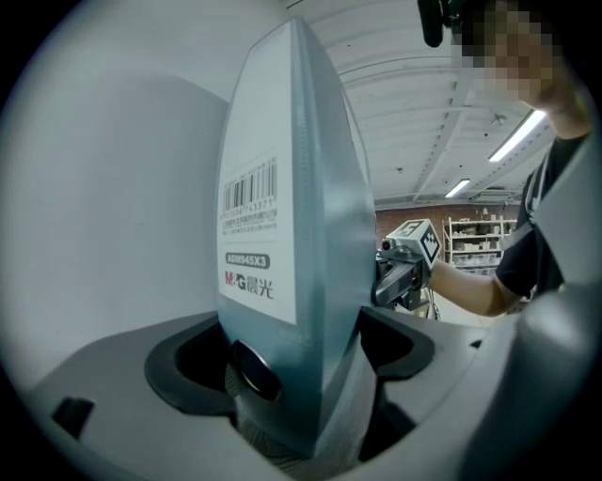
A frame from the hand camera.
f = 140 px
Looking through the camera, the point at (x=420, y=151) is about 1.8 meters away.
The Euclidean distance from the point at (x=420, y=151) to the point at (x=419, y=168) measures 0.7 meters.
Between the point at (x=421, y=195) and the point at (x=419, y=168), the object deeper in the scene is the point at (x=421, y=195).
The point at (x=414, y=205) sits 4.1 meters from the camera.
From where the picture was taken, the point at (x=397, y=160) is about 2.2 meters away.
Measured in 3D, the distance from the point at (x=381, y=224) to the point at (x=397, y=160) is 3.2 meters.
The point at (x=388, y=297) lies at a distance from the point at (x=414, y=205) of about 5.6 meters.
